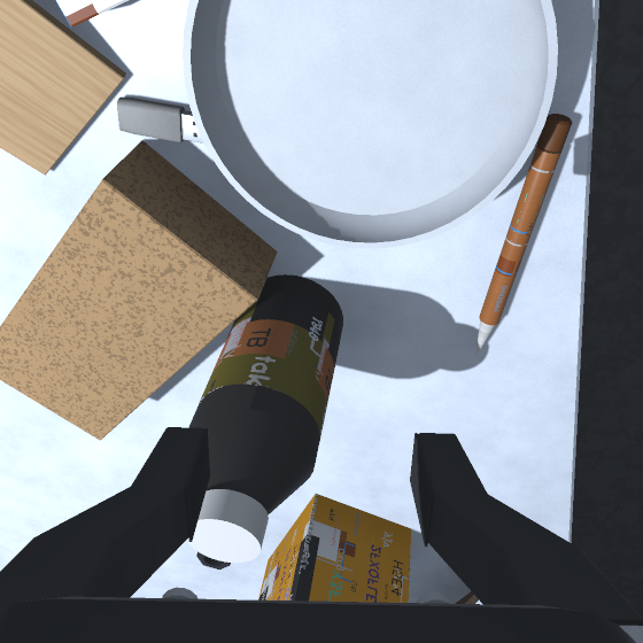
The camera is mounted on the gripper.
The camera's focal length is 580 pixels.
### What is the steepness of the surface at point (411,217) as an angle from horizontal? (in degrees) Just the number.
67

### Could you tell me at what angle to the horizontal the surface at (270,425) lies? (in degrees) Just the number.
60

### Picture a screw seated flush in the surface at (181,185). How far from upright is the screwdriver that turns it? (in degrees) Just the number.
90

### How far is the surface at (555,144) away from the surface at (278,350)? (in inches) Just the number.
5.7

